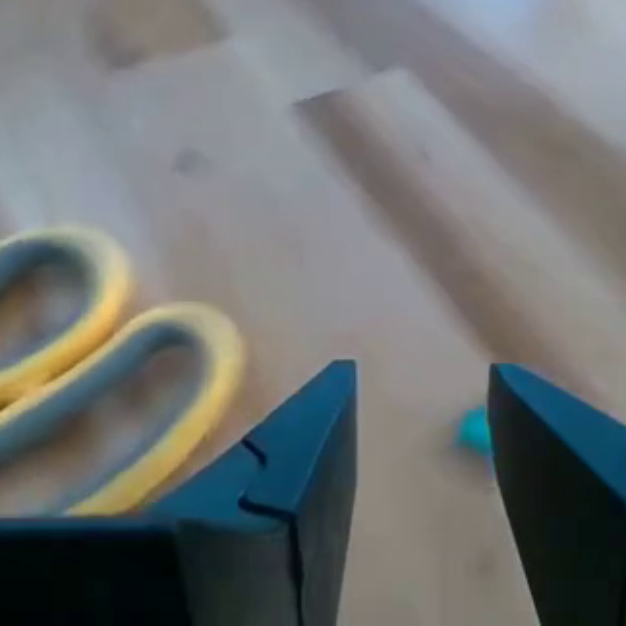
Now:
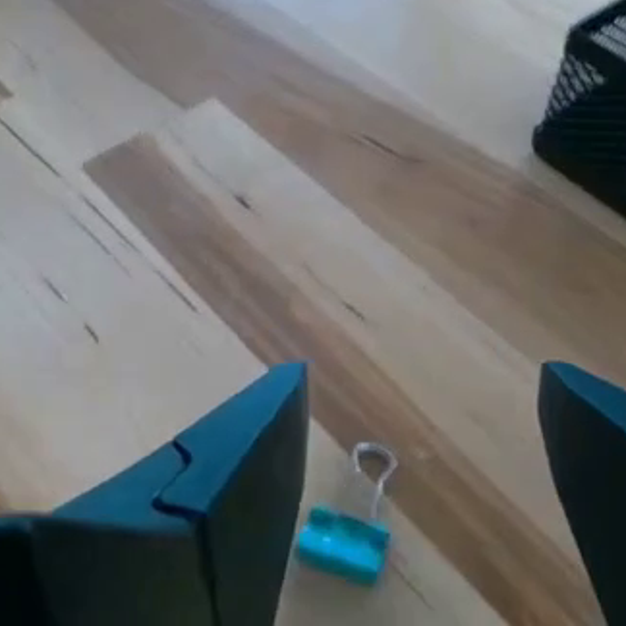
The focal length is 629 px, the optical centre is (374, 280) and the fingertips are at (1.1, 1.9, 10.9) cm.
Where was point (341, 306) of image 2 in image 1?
[499, 252]
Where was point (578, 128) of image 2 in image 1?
out of view
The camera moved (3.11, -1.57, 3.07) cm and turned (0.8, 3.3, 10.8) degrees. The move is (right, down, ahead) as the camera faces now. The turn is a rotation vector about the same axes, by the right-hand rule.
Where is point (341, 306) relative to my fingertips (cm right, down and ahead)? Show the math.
Match in image 1: (499, 252)
Lens distortion: small
Corrected for the turn = (499, 252) rotated by (-0.8, -3.3, -10.8) degrees = (455, 242)
Shift in x = 455 − 341 = 114 px
Pixels from centre = 455 − 374 = 81 px
Depth = (focal length × move right − pixels from centre × move ahead) ÷ shift = (629 × 3.11 − 81 × 3.07) ÷ 114 = (1956.19 − 248.67) ÷ 114 = 1707.52 ÷ 114 = 15.0 cm
Right of the camera = (x − centre x) × depth ÷ focal length = (341 − 374) × 15.0 ÷ 629 = -0.8 cm
Down from the camera = (y − centre y) × depth ÷ focal length = (306 − 280) × 15.0 ÷ 629 = 0.6 cm
From the fingertips = (right, down, depth) − fingertips = (-0.8, 0.6, 15.0) − (1.1, 1.9, 10.9) = (-1.9, -1.3, 4.1) cm
Between the fingers? no
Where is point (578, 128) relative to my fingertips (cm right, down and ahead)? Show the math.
Match in image 1: out of view, so can't triangulate
Depth ≈ 16.2 cm
Right of the camera = (x − centre x) × depth ÷ focal length = (578 − 374) × 16.2 ÷ 629 = 5.3 cm
Down from the camera = (y − centre y) × depth ÷ focal length = (128 − 280) × 16.2 ÷ 629 = -3.9 cm
From the fingertips = (right, down, depth) − fingertips = (5.3, -3.9, 16.2) − (1.1, 1.9, 10.9) = (4.2, -5.8, 5.3) cm
Between the fingers? no
